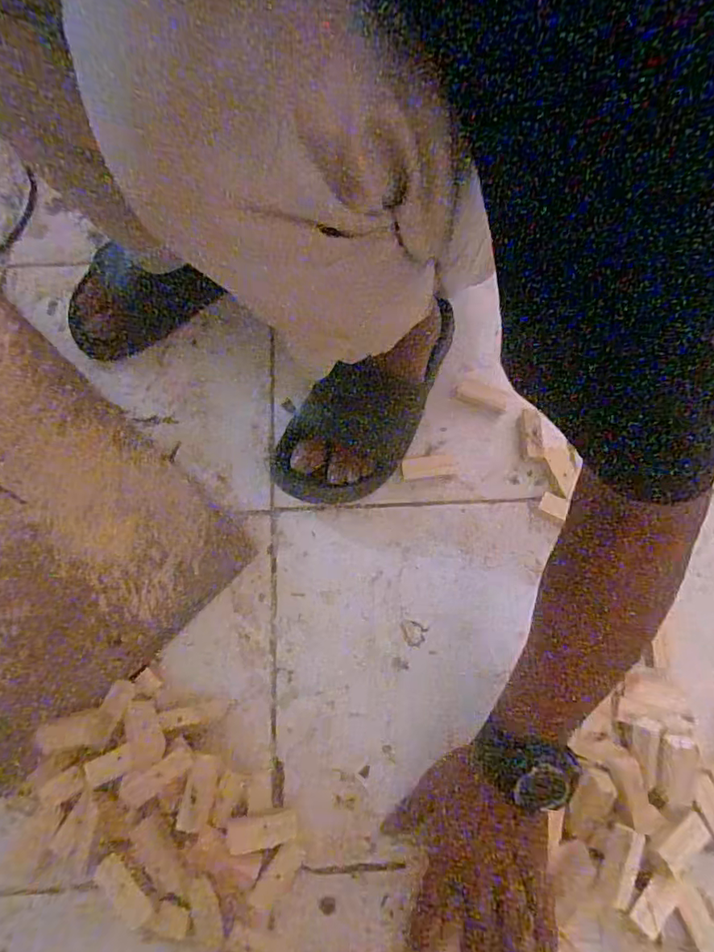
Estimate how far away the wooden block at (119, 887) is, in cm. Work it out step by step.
Opposite edges: (101, 861), (145, 925)
True size: about 5.8 cm
Size in the image = sqrt((145 - 101)^2 + (925 - 861)^2) = 78 px
Focal length: about 540 px
Distance = focal length * true size / size in the image = 540 * 5.8 / 78 = 40.2 cm
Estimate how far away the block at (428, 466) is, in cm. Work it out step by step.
Opposite edges: (400, 470), (454, 464)
True size: about 5.5 cm
Size in the image = sqrt((454 - 400)^2 + (470 - 464)^2) = 54 px
Distance = focal length * true size / size in the image = 540 * 5.5 / 54 = 55.0 cm
